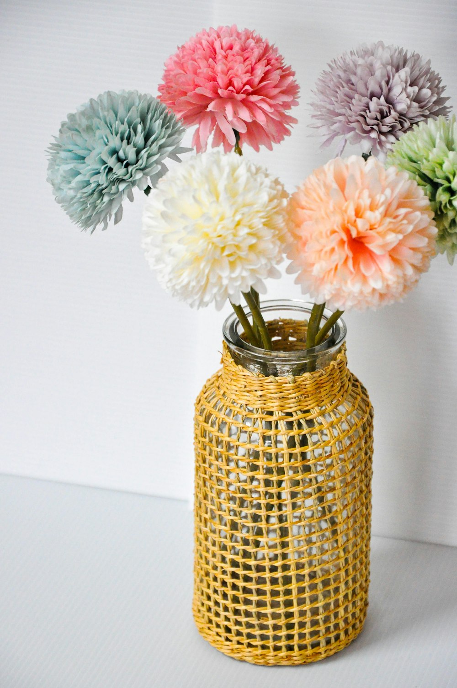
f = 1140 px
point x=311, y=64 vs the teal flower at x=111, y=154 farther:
Point x=311, y=64.
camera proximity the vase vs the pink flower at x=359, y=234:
The pink flower.
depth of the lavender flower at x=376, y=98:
67.4 centimetres.
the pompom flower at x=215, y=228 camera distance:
60.9 centimetres.
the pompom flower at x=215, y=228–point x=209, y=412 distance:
17.3 centimetres.
